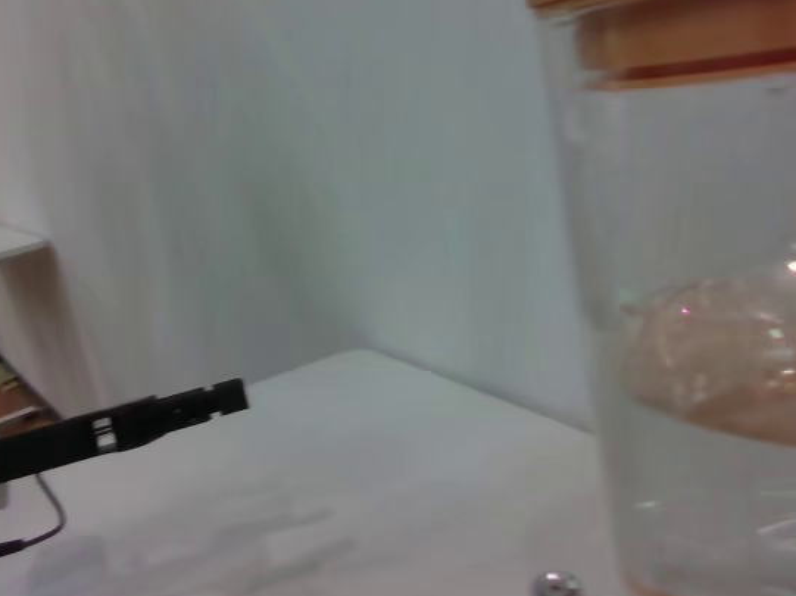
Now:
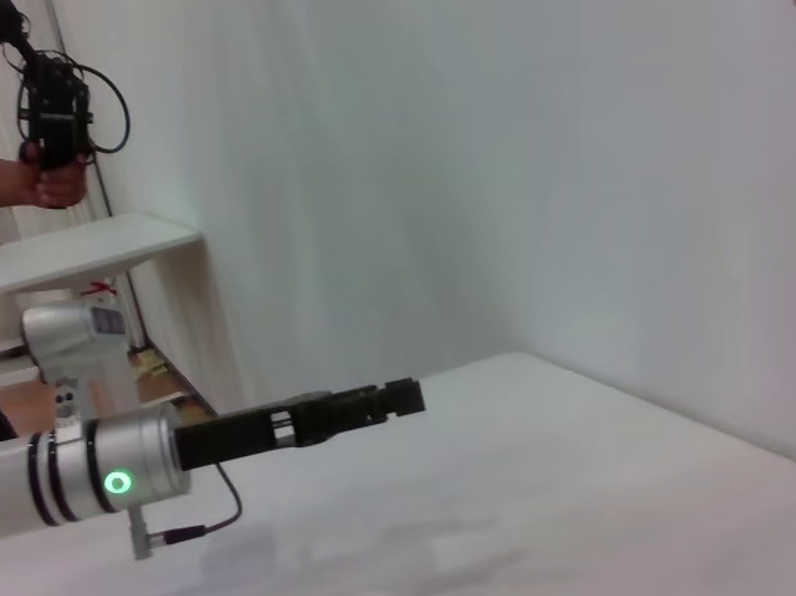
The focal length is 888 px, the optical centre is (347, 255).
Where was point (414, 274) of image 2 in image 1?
[259, 277]
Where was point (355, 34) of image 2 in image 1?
[193, 38]
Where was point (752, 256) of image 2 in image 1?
[555, 252]
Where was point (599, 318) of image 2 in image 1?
[428, 314]
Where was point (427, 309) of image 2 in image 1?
[273, 311]
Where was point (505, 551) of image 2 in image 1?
[331, 541]
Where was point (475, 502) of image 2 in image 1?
[307, 497]
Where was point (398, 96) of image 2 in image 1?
[237, 100]
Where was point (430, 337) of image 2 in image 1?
[277, 339]
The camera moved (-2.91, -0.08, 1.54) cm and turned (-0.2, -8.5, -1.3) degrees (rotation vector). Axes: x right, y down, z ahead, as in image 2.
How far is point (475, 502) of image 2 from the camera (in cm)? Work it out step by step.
Same point in image 1: (307, 497)
Lens distortion: small
Without the rotation = (307, 497) rotated by (0.2, 8.5, 1.3) degrees = (434, 495)
Parallax in x = 434 - 475 = -41 px
Pixels from centre = 434 - 347 = 87 px
Depth = (focal length * move right - pixels from centre * move ahead) / parallax = (888 * (-2.91) - 87 * 1.54) / (-41) = (-2584.08 - 133.98) / (-41) = -2718.06 / (-41) = 66.3 cm
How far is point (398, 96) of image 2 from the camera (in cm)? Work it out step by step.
Same point in image 1: (237, 100)
Lens distortion: small
Without the rotation = (237, 100) rotated by (0.2, 8.5, 1.3) degrees = (373, 97)
Parallax in x = 373 - 398 = -25 px
Pixels from centre = 373 - 347 = 26 px
Depth = (focal length * move right - pixels from centre * move ahead) / parallax = (888 * (-2.91) - 26 * 1.54) / (-25) = (-2584.08 - 40.04) / (-25) = -2624.12 / (-25) = 105.0 cm
